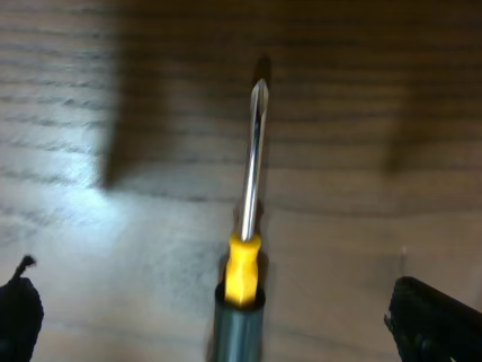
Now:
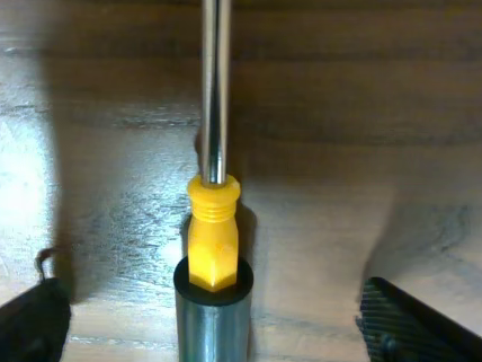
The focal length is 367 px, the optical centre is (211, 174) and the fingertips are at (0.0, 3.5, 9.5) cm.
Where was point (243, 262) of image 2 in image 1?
[260, 288]
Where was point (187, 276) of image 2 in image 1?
[223, 294]
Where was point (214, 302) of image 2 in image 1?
[240, 312]
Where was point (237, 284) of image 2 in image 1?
[256, 302]
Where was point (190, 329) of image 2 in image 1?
[223, 330]
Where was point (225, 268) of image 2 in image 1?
[249, 291]
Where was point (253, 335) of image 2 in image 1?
[263, 343]
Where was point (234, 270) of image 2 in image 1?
[254, 292]
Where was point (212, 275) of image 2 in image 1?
[240, 295]
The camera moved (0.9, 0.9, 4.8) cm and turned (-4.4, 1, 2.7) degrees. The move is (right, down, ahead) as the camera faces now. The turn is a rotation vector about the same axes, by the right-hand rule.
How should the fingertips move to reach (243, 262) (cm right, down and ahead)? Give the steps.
In image 1: (260, 288)
Lens distortion: small
Corrected for the turn = (260, 288) rotated by (4.4, -1, -2.7) degrees = (257, 255)
Disparity in x = 257 - 243 = 14 px
Pixels from centre = 257 - 211 = 46 px
Depth = (focal length × move right - pixels from centre × move ahead) / disparity = (367 × 0.9 - 46 × 4.8) / 14 = (330.3 - 220.8) / 14 = 109.5 / 14 = 7.8 cm
Right of the camera = (x - centre x) × depth / focal length = (243 - 211) × 7.8 / 367 = 0.7 cm
Down from the camera = (y - centre y) × depth / focal length = (262 - 174) × 7.8 / 367 = 1.9 cm
Offset = (right, down, depth) - fingertips = (0.7, 1.9, 7.8) - (0.0, 3.5, 9.5) = (0.7, -1.6, -1.7) cm
Between the fingers? no
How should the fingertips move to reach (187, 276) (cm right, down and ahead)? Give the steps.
In image 1: (223, 294)
Lens distortion: small
Corrected for the turn = (223, 294) rotated by (4.4, -1, -2.7) degrees = (221, 263)
Disparity in x = 221 - 187 = 34 px
Pixels from centre = 221 - 211 = 10 px
Depth = (focal length × move right - pixels from centre × move ahead) / disparity = (367 × 0.9 - 10 × 4.8) / 34 = (330.3 - 48) / 34 = 282.3 / 34 = 8.3 cm
Right of the camera = (x - centre x) × depth / focal length = (187 - 211) × 8.3 / 367 = -0.5 cm
Down from the camera = (y - centre y) × depth / focal length = (276 - 174) × 8.3 / 367 = 2.3 cm
Offset = (right, down, depth) - fingertips = (-0.5, 2.3, 8.3) - (0.0, 3.5, 9.5) = (-0.5, -1.2, -1.2) cm
Between the fingers? maybe
